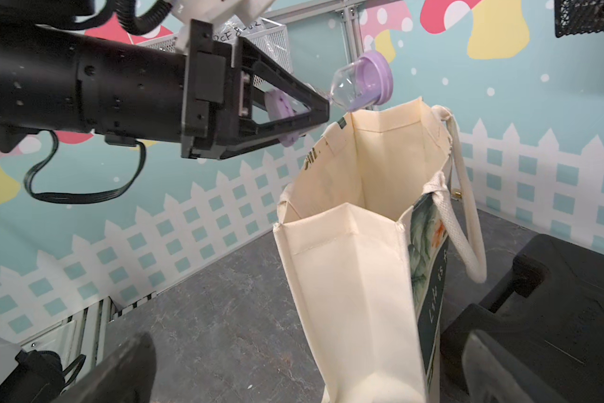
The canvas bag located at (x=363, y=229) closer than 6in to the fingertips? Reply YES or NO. NO.
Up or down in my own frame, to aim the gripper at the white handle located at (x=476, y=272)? Move the gripper down.
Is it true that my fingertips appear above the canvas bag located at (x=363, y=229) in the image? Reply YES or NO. NO.
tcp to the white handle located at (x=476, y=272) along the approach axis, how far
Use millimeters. Looks like 183mm.
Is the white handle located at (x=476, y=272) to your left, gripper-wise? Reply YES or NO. NO.
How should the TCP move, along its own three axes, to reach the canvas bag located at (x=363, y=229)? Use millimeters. It's 43mm to the right, 70mm down and 161mm forward in the gripper's frame.
